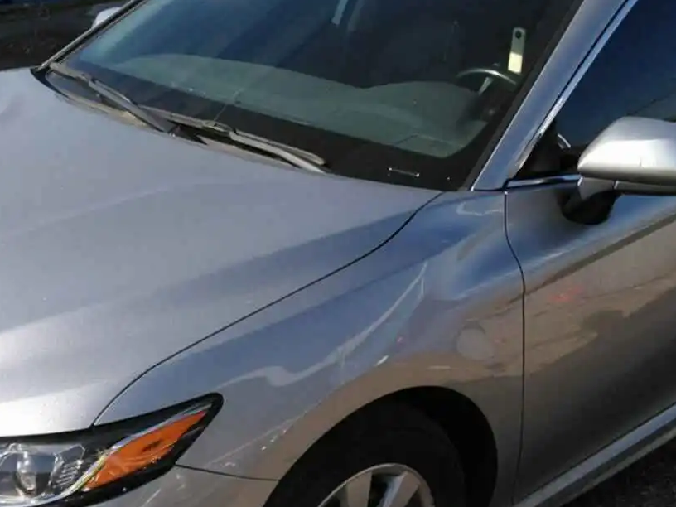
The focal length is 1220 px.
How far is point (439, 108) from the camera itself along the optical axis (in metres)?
2.94

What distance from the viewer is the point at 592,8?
3.01m

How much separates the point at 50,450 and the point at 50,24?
481 centimetres

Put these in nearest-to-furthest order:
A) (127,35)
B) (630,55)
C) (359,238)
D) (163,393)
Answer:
1. (163,393)
2. (359,238)
3. (630,55)
4. (127,35)

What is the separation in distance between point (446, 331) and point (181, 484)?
2.29 feet

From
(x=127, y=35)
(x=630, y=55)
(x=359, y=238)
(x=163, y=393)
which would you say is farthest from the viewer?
(x=127, y=35)

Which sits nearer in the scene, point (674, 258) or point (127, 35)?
point (674, 258)

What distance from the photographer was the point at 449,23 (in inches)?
124

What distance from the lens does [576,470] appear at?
3.05 meters

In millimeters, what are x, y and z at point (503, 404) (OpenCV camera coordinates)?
(363, 334, 2699)

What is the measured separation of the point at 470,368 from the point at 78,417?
906 mm

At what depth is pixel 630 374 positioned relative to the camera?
3.09 metres

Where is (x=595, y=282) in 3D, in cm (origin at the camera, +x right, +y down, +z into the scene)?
(60, 7, 287)

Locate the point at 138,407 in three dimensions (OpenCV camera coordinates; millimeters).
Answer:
(-336, 259, 2039)

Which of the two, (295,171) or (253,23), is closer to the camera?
(295,171)

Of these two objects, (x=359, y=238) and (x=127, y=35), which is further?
(x=127, y=35)

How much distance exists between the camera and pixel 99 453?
1998mm

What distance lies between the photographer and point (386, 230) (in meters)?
2.52

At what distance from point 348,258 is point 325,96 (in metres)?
0.75

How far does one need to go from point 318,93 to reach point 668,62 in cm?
90

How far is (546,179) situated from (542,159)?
5 centimetres

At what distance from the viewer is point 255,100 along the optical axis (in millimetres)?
3107

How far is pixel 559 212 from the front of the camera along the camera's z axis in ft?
9.21
